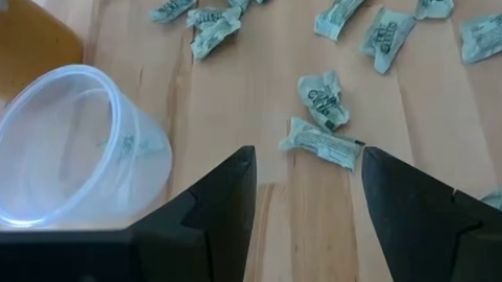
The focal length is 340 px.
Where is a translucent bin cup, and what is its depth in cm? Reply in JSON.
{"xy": [78, 158], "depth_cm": 31.0}
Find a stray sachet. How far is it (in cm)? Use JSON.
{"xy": [496, 31], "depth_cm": 23.6}
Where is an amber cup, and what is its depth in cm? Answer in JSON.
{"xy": [8, 42], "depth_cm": 28.8}
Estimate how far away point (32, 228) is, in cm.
19.5
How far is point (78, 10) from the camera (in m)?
0.39
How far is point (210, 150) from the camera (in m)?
0.27
